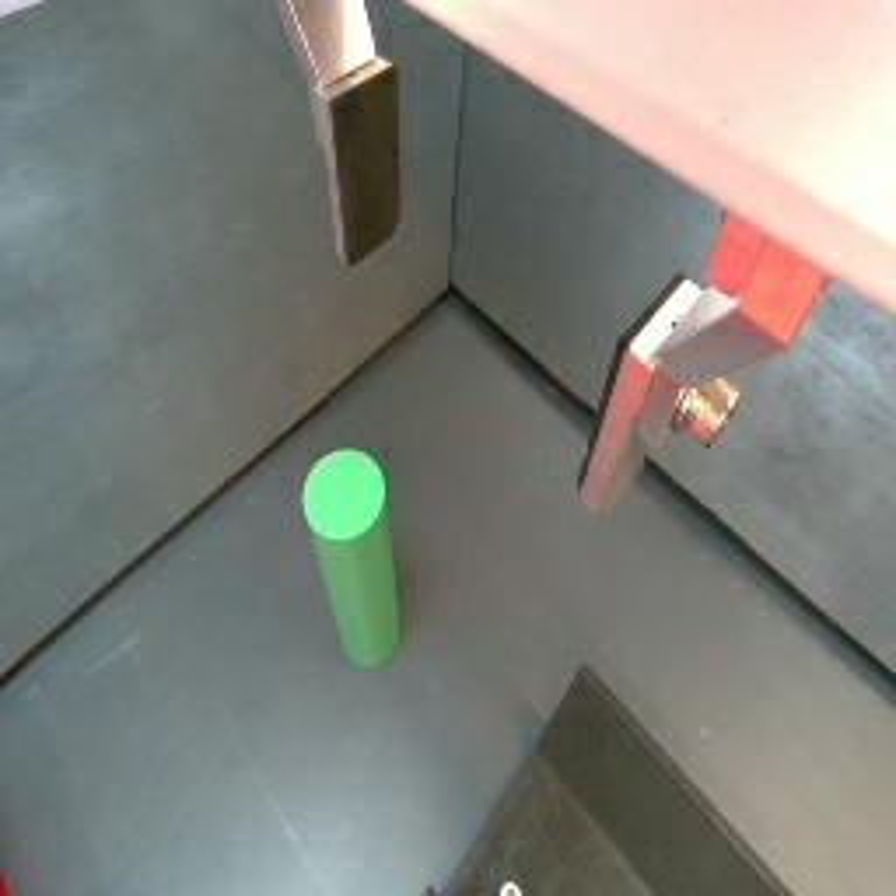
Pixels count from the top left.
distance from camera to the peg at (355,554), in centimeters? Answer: Approximately 21.6 cm
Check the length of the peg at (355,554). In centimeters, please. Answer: Approximately 10.1 cm
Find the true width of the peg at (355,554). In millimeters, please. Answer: Approximately 30 mm
